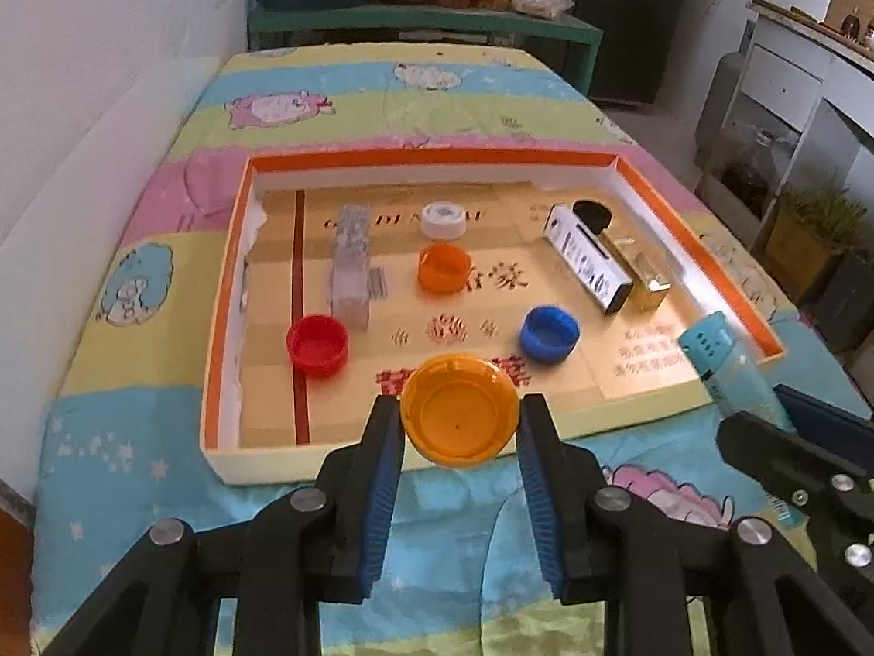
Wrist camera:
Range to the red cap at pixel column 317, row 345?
About 23.0 centimeters from the camera.

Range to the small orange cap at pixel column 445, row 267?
About 28.0 centimeters from the camera.

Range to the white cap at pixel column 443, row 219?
About 30.5 centimeters from the camera.

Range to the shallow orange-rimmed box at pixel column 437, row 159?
About 34.9 centimeters from the camera.

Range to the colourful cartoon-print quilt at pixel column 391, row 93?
About 51.3 centimeters from the camera.

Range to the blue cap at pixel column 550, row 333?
About 25.4 centimeters from the camera.

